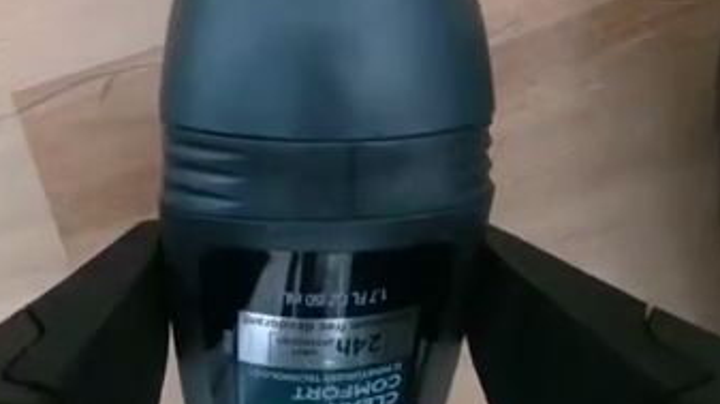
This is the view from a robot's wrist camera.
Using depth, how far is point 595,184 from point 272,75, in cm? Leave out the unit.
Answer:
7.5
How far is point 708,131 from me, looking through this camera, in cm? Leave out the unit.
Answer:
13.2
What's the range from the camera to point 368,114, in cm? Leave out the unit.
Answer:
8.1
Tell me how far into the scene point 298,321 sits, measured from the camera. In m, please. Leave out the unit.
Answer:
0.086
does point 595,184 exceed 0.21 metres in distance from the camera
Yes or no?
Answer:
No.
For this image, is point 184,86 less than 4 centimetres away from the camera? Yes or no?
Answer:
No.
